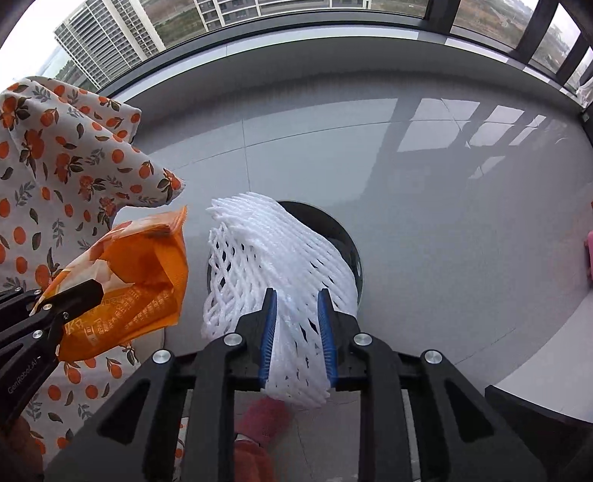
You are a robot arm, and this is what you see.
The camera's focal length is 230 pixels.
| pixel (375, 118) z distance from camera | 67 cm. |
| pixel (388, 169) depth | 62 cm. |
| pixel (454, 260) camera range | 55 cm. |
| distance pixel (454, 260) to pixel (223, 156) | 76 cm. |
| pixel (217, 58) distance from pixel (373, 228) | 74 cm. |
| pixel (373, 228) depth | 59 cm. |
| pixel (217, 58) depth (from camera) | 58 cm. |
